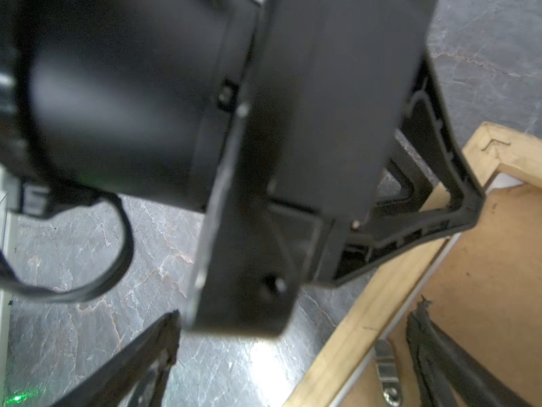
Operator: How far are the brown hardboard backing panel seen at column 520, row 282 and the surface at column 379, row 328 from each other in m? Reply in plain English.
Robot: It comes to 0.056 m.
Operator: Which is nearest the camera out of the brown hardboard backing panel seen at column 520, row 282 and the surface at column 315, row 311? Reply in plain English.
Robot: Looks like the brown hardboard backing panel seen at column 520, row 282.
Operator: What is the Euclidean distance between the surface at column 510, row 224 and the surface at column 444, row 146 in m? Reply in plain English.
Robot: Roughly 0.053 m.
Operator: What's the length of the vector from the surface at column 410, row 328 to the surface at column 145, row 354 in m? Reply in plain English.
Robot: It's about 0.097 m.
